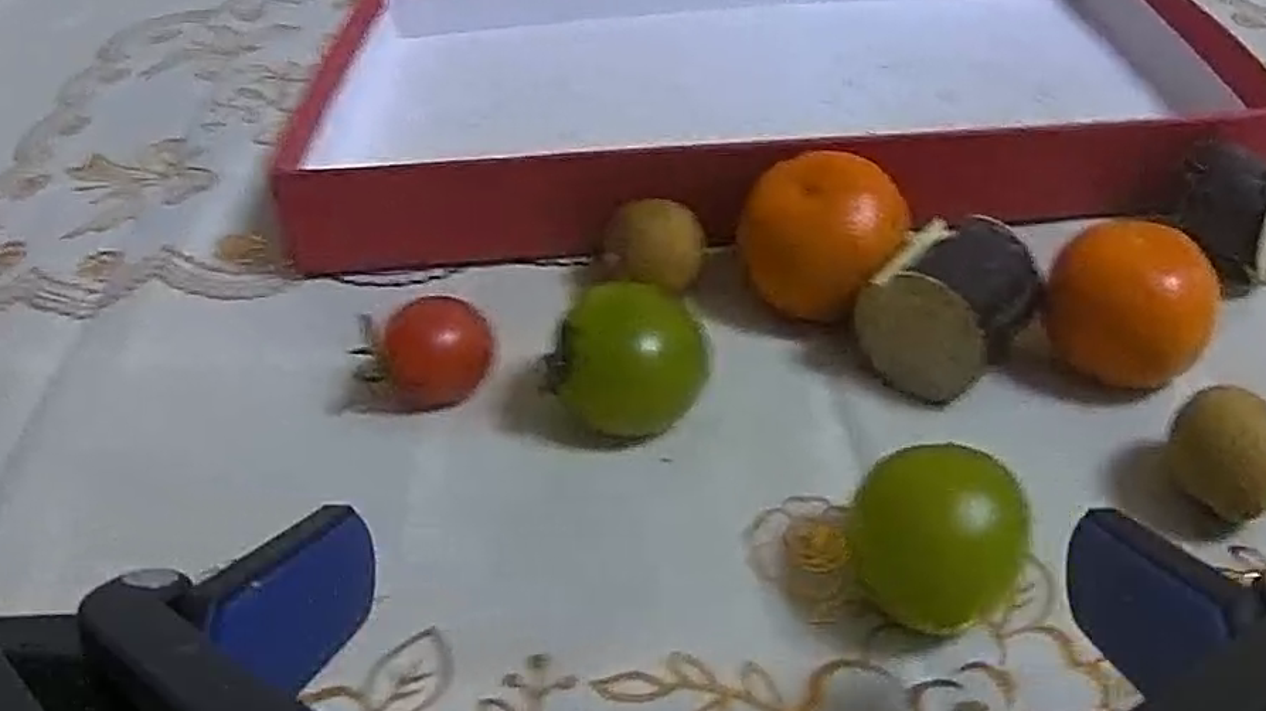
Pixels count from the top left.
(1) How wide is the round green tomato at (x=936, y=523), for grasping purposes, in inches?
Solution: Roughly 1.3 in.
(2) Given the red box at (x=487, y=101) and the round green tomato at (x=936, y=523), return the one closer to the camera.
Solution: That's the round green tomato.
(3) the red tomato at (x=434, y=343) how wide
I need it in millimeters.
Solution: I'd put it at 26 mm.
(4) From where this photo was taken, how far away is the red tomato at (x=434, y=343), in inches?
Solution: The depth is 9.3 in.
